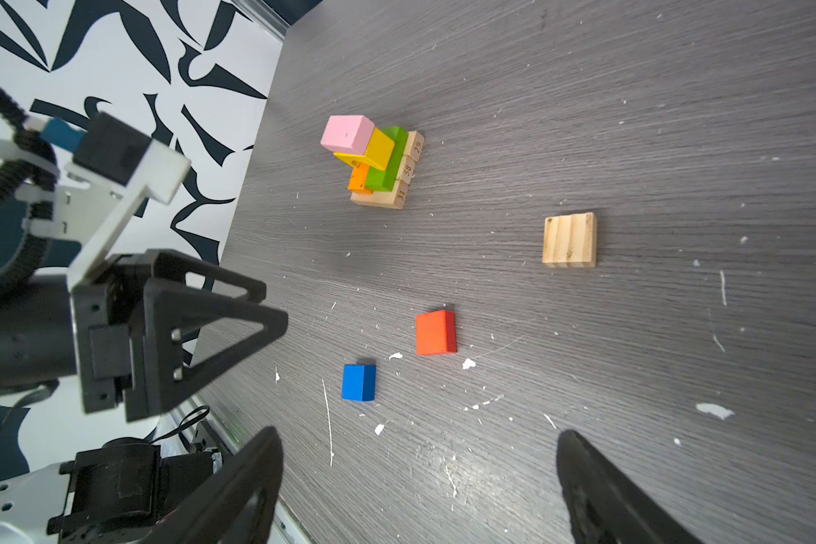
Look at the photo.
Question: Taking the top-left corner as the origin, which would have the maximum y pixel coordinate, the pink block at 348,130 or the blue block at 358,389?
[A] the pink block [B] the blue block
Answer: B

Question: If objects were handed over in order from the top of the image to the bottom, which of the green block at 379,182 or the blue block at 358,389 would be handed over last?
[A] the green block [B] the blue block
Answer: B

